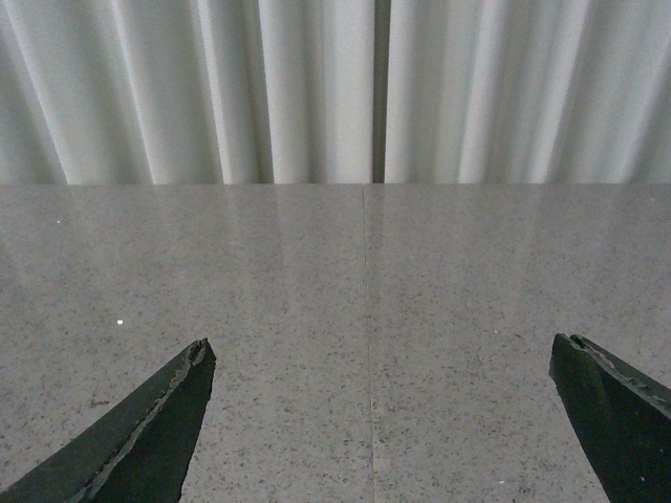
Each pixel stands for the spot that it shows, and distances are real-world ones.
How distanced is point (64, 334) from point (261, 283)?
0.172m

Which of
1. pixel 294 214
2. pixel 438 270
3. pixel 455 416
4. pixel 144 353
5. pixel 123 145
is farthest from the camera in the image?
pixel 123 145

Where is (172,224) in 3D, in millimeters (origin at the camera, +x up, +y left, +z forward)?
(41, 209, 534)

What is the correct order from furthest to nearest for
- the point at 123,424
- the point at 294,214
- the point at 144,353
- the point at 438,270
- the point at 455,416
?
the point at 294,214 → the point at 438,270 → the point at 144,353 → the point at 455,416 → the point at 123,424

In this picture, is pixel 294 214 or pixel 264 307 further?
pixel 294 214

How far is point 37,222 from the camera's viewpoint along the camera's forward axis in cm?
54.5

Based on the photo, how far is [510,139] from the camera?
65.0 centimetres

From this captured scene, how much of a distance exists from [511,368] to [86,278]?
40.6 centimetres

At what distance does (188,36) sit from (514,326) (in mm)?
568

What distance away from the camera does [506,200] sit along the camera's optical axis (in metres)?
0.592

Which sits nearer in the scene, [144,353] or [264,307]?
[144,353]

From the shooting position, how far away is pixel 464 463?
244 millimetres

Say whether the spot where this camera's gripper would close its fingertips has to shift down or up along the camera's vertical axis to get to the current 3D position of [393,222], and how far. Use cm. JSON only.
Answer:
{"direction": "up", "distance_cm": 6.5}

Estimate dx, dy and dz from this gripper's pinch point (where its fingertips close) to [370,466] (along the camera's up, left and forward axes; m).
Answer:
(-0.100, -0.012, 0.142)

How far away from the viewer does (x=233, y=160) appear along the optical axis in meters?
0.657

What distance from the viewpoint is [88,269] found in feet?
1.436

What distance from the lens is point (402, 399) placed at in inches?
11.22

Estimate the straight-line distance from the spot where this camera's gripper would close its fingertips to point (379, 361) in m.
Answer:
0.225

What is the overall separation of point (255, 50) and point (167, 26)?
0.121 meters

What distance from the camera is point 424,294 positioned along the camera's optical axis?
1.287ft

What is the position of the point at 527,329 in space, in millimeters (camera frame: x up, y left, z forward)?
(-61, -161, 348)

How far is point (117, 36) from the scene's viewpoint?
1.846ft

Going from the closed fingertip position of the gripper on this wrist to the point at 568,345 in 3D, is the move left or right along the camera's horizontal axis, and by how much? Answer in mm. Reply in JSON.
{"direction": "right", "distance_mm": 45}

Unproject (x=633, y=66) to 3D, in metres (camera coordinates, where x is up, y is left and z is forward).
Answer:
(0.265, -0.416, 0.577)

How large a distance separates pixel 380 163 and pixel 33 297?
0.487 metres

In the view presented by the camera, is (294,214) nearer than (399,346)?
No

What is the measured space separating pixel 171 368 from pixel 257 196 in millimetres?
547
